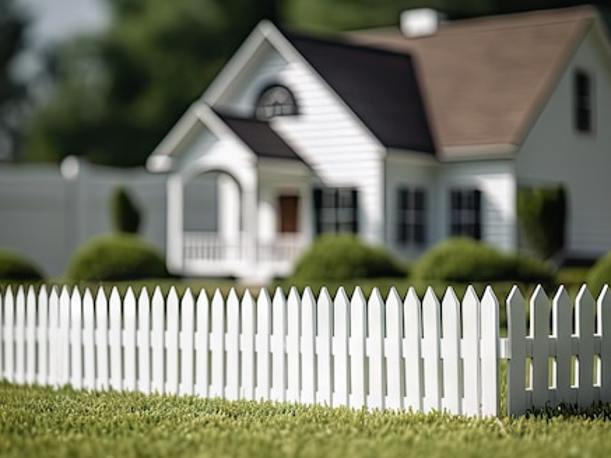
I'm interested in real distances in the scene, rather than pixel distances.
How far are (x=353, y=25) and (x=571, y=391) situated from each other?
121 feet

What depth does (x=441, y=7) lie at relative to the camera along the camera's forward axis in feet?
149

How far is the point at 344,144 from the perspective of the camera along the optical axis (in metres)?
27.7

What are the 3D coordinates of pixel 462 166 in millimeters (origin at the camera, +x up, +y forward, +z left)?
(1362, 28430, -3431)

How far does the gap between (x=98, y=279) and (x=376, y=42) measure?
12817mm

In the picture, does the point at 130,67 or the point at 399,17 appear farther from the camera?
the point at 130,67

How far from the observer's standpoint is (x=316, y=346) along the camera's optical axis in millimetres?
10549

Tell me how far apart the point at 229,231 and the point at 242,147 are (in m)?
3.72

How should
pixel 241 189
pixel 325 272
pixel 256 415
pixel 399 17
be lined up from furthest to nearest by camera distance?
pixel 399 17
pixel 241 189
pixel 325 272
pixel 256 415

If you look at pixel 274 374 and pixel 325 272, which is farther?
pixel 325 272

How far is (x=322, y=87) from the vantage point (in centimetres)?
2803

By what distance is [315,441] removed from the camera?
819cm

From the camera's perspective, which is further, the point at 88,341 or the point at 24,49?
the point at 24,49

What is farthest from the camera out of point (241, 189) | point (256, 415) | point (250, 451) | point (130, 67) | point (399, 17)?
point (130, 67)

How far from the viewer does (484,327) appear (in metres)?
9.51

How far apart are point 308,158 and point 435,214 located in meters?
3.12

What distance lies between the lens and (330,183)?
91.4 feet

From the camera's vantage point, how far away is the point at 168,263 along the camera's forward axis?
2896 centimetres

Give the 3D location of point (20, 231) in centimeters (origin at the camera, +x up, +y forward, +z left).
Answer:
(-5, 2921, 642)

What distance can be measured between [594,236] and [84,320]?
20593mm

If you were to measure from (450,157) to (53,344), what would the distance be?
16653 millimetres

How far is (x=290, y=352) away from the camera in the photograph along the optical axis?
1073 cm

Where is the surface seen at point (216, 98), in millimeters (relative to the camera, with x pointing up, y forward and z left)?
(2981, 29653, 2041)
